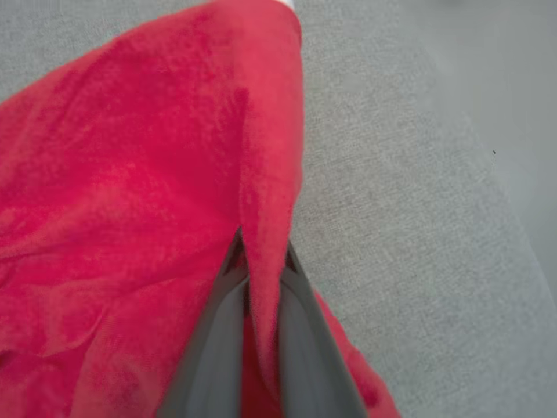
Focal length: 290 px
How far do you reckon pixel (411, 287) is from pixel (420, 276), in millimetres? Roughly 8mm
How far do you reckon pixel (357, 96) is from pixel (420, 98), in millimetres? Roughly 37mm
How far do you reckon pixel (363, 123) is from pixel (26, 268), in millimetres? Roughly 210mm
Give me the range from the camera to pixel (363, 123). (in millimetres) Roughly 191mm
